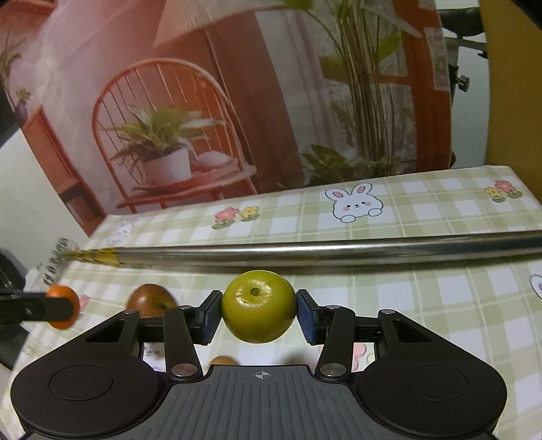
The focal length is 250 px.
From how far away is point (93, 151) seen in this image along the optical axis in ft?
1.94

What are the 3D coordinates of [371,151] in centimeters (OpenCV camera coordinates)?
(25.5, -19.5, 51.9)

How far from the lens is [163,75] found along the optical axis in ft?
1.48

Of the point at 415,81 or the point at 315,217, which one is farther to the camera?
the point at 415,81

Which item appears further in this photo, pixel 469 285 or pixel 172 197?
pixel 172 197

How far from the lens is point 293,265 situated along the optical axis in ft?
0.90

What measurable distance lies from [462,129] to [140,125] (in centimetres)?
105.8

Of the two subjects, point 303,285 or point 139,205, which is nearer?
point 303,285

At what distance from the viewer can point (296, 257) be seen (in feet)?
0.88

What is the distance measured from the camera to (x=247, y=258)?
0.29 m

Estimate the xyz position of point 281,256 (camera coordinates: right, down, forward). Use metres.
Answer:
(0.022, 0.022, 0.273)

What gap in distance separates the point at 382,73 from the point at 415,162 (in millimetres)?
224

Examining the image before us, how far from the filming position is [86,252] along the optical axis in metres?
0.44

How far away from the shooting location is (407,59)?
358mm

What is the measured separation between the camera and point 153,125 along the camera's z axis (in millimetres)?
538

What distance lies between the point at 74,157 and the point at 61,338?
566 mm

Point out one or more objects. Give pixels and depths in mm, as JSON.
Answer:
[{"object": "yellow-green apple", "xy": [257, 306], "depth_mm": 122}, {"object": "backdrop", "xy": [163, 141], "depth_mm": 569}, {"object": "brown fruit", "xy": [150, 299], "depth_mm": 238}]

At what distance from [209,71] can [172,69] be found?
8.5 cm
